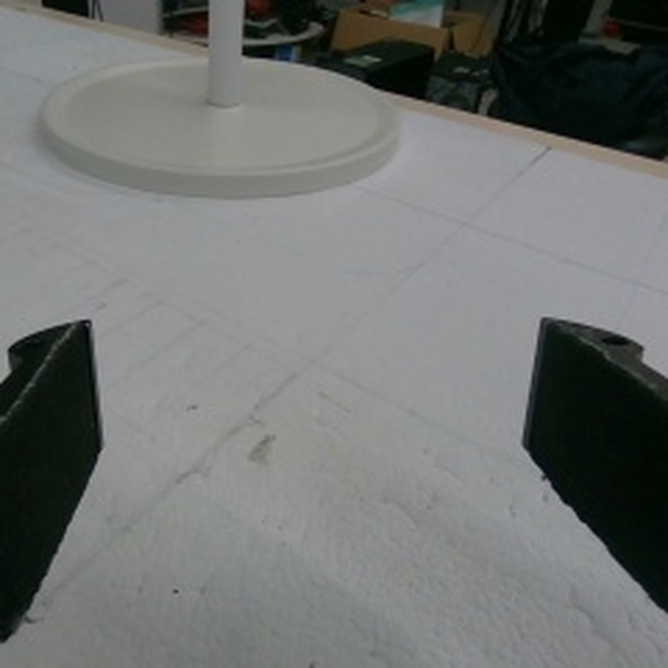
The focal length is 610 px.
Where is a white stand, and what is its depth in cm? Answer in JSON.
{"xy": [257, 129], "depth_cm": 32.5}
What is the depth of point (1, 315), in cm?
20.5
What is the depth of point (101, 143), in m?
0.300
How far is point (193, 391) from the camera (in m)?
0.180
